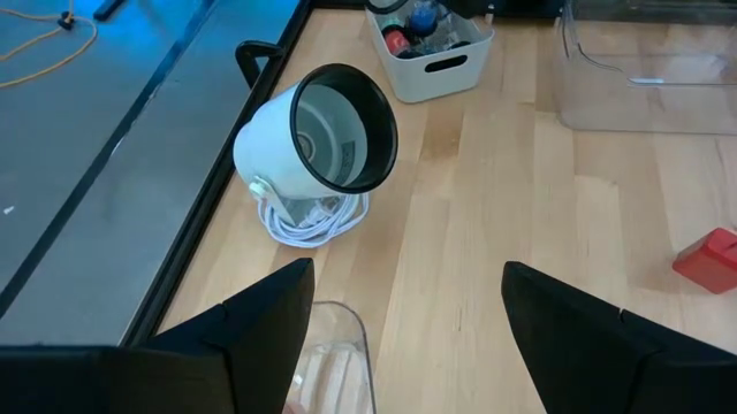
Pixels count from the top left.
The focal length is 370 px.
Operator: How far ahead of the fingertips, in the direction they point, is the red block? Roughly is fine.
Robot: Around 21 cm forward.
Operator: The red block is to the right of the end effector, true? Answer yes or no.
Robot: yes
